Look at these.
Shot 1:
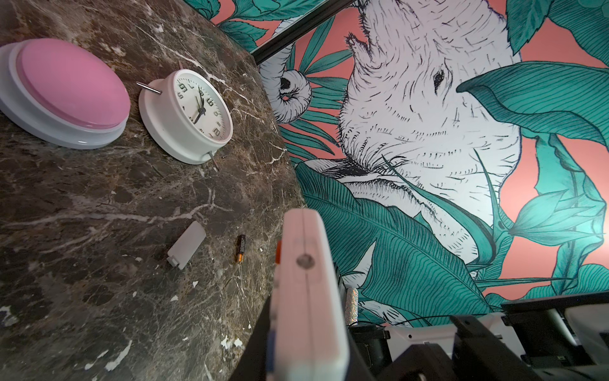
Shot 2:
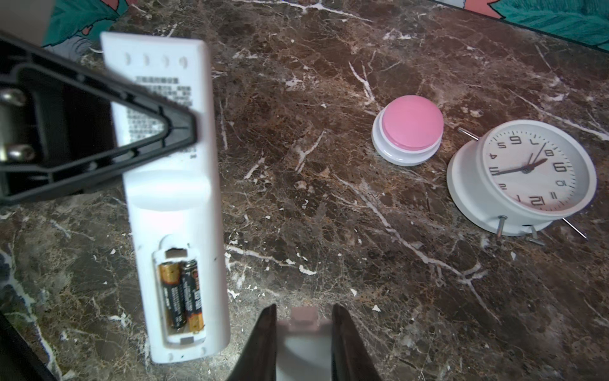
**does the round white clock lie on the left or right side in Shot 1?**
left

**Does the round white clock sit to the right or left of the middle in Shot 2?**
right

